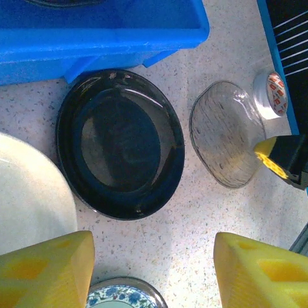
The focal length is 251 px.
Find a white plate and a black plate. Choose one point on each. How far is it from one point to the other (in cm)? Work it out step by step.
White plate: pixel (2, 192), depth ≈ 18.9 cm
Black plate: pixel (119, 144), depth ≈ 25.7 cm
Offset in the image plane ≈ 9.0 cm
Depth offset = 25.7 - 18.9 = 6.8 cm
Straight-line distance = √(offset in the image plane² + depth offset²) = √(9.0² + 6.8²) = 11.3 cm
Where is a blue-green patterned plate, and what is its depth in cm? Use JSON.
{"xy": [124, 296], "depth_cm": 23.8}
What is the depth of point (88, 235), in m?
0.088
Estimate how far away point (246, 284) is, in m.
0.064
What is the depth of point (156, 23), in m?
0.244
